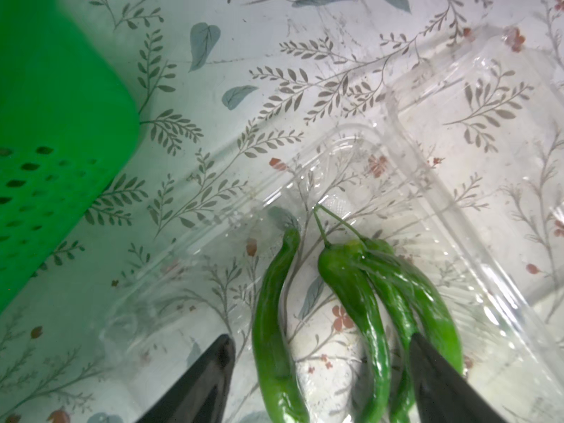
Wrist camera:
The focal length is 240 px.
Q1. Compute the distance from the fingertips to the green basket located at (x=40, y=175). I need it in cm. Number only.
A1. 12.8

